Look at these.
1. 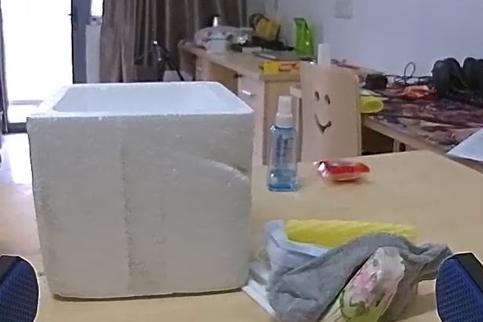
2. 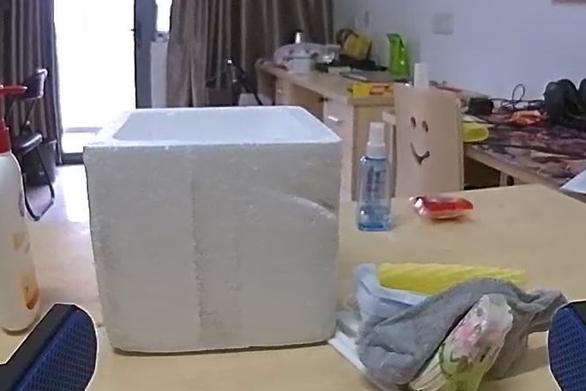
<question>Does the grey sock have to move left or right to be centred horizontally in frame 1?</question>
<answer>left</answer>
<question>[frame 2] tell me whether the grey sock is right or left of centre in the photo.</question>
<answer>right</answer>
